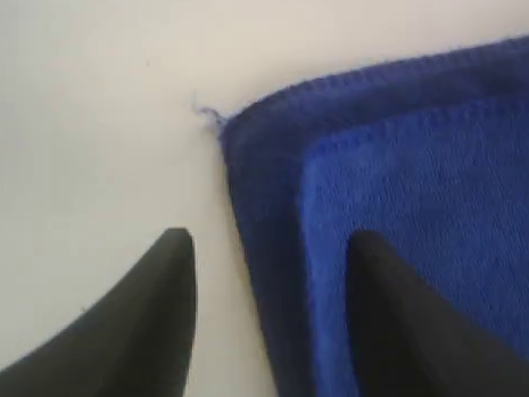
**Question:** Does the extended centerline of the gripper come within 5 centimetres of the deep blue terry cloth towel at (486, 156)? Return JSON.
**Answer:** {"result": false}

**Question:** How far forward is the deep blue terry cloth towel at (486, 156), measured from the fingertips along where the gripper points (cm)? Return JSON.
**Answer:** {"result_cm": 7.7}

